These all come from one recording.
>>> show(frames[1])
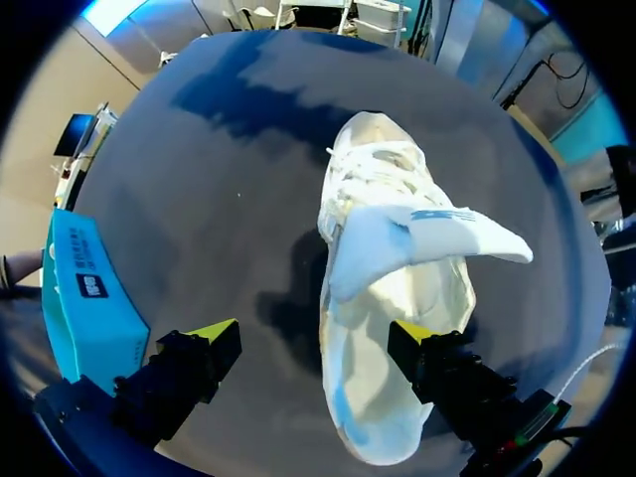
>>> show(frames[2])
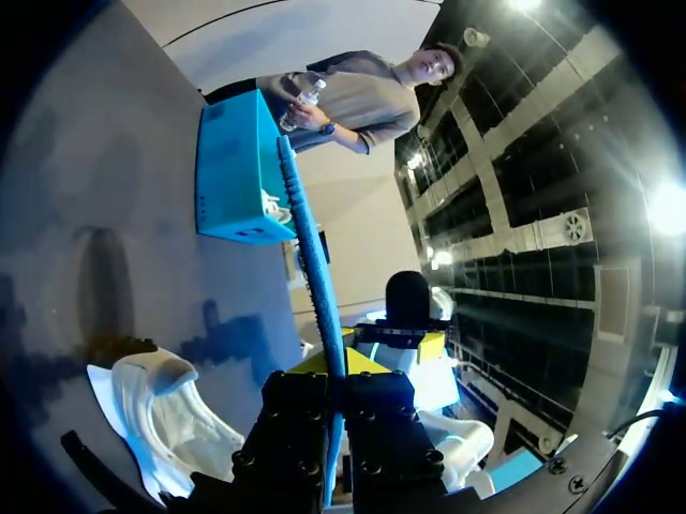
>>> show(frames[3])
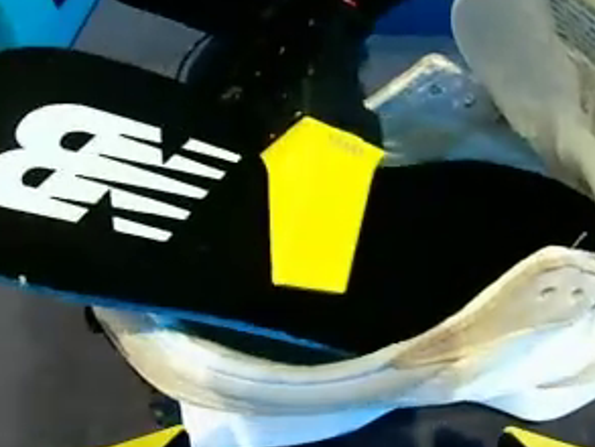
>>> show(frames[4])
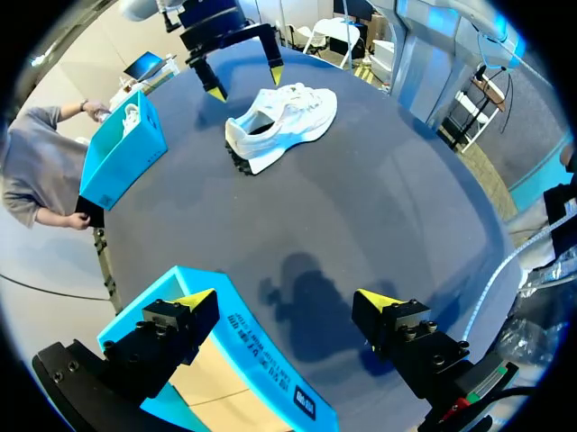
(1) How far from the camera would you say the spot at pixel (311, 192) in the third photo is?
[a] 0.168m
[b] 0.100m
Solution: b
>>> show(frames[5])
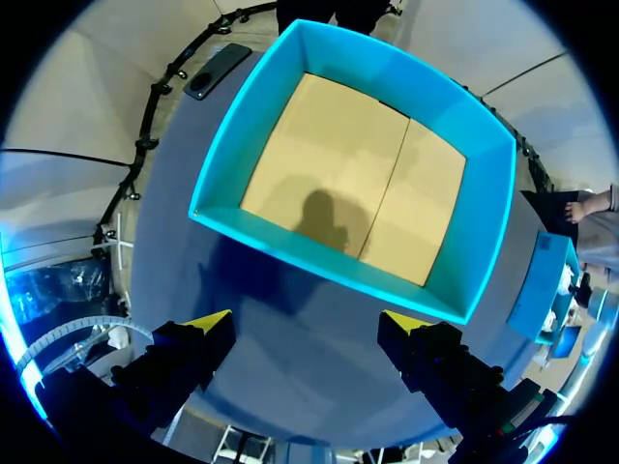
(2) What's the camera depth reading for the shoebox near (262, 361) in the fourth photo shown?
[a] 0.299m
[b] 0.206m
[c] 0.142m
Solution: b
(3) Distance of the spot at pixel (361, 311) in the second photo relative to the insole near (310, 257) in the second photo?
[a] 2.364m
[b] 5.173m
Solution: a
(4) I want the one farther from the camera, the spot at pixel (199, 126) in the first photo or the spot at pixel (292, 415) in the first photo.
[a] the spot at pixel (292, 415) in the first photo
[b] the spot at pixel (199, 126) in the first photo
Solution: b
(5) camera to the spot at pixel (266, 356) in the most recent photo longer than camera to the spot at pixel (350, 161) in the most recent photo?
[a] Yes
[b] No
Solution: a
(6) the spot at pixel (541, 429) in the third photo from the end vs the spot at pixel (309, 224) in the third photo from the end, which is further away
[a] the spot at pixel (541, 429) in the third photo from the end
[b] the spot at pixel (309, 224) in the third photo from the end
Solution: a
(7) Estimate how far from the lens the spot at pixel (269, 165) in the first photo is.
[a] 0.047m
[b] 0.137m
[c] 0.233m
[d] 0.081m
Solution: c
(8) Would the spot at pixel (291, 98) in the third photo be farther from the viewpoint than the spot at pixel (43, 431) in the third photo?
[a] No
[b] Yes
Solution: a
